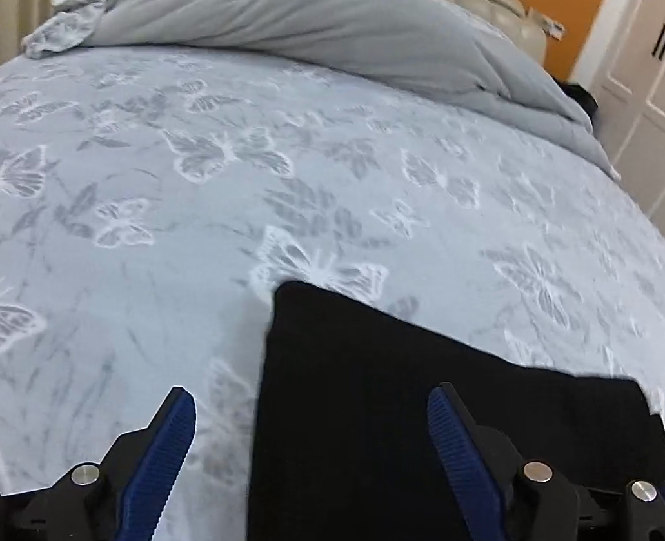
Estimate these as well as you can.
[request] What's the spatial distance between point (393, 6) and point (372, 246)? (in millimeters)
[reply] about 704 millimeters
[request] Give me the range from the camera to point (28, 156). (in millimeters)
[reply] about 340 millimeters
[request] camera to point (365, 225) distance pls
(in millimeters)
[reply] about 402 millimeters
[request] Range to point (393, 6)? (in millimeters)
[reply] about 764 millimeters
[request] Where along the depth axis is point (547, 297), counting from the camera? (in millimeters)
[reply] about 407 millimeters
